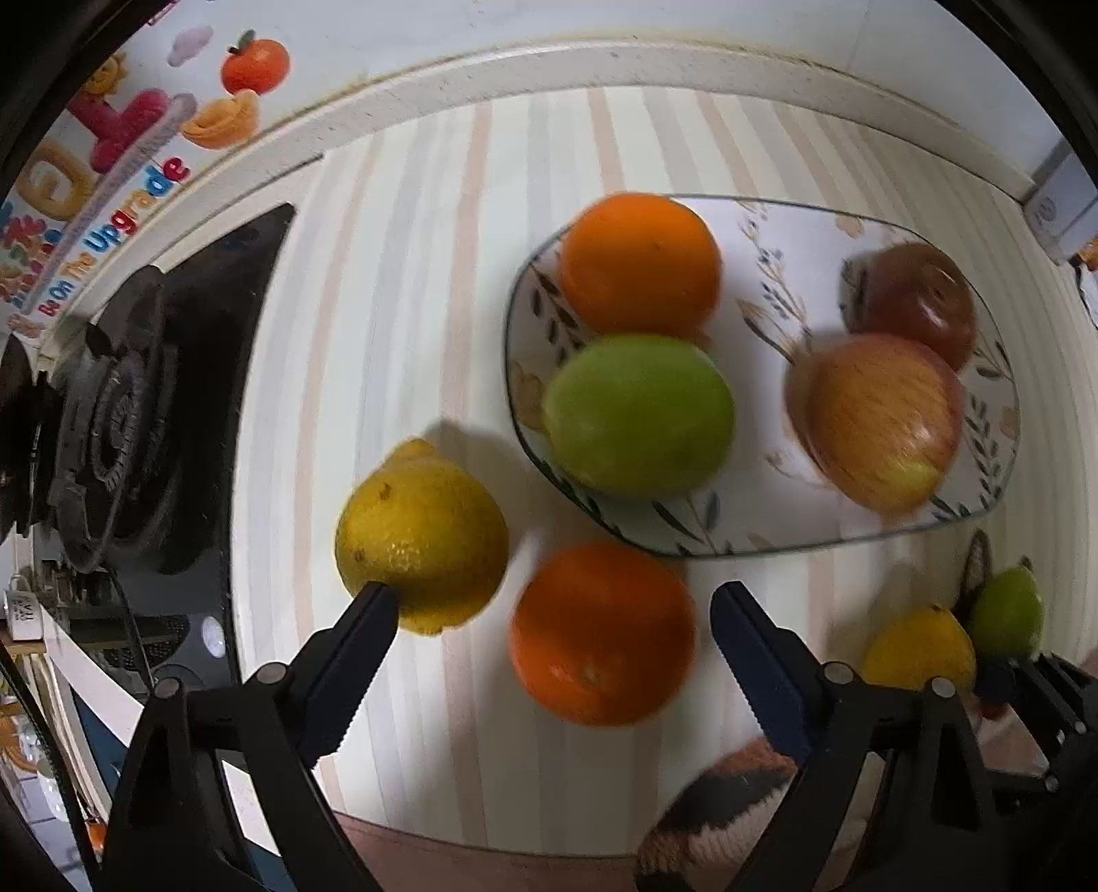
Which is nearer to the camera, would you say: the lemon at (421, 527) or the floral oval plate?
lemon

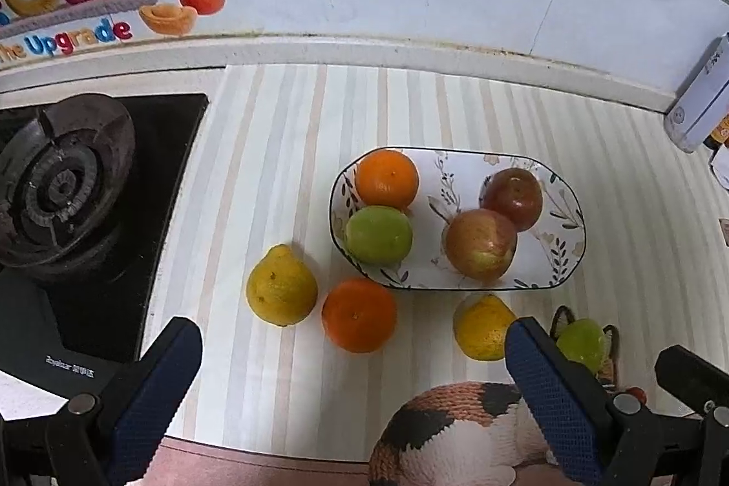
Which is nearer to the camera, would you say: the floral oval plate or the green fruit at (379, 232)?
green fruit

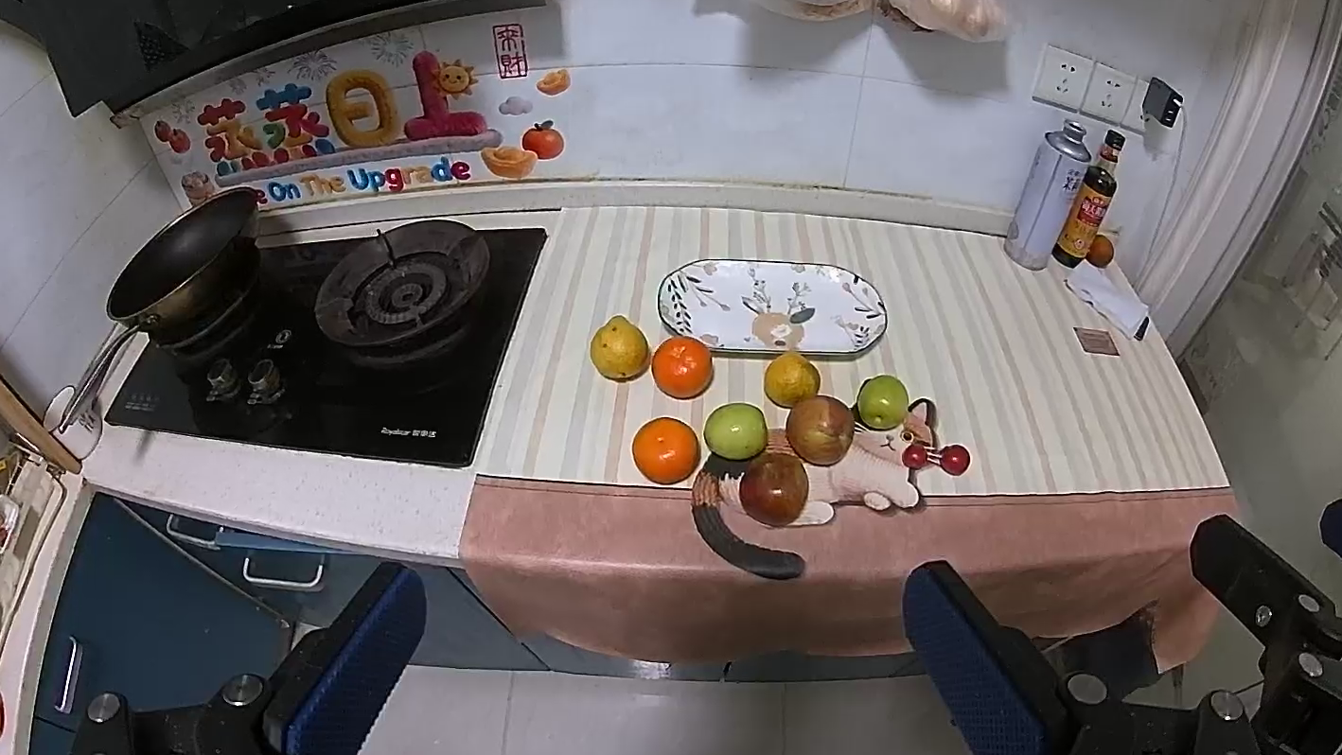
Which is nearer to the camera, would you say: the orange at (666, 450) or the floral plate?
orange

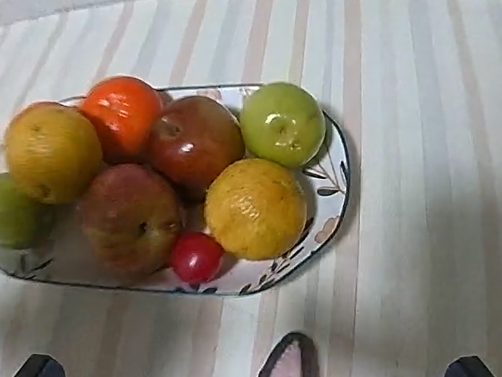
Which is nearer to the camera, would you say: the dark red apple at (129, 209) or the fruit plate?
dark red apple

